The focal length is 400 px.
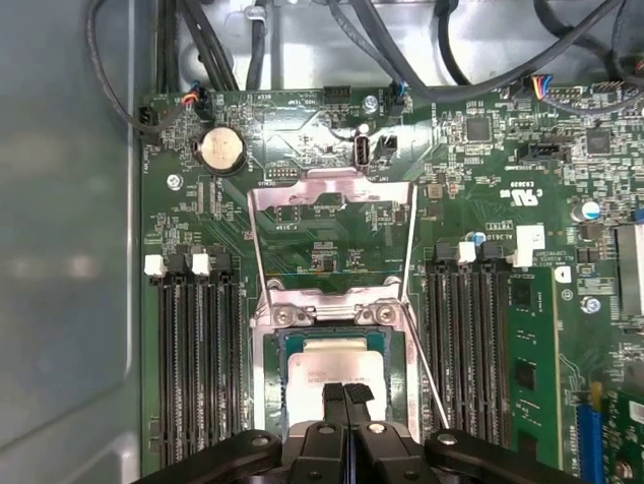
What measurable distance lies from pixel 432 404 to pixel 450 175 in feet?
0.352

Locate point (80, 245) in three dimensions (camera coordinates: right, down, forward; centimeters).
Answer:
(-8.9, 0.1, 14.7)

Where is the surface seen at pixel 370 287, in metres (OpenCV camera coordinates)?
(0.023, 0.021, 0.189)

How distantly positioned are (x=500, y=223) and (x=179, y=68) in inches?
7.18

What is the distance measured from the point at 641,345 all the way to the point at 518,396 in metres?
0.069

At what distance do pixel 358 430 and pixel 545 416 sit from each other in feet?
0.298

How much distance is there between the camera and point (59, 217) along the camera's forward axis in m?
0.135

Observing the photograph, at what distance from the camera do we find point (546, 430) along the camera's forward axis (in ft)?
0.515

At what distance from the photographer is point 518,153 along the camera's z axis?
193 millimetres

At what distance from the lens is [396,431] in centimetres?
11.2

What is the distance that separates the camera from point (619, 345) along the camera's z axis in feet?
0.614

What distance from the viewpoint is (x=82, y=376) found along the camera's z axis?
14.5cm

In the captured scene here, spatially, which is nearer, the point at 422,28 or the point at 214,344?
the point at 214,344

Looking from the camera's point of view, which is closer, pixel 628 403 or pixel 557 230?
pixel 628 403

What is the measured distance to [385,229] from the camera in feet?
0.628

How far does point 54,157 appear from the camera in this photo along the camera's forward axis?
134mm

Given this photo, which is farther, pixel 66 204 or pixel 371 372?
pixel 371 372
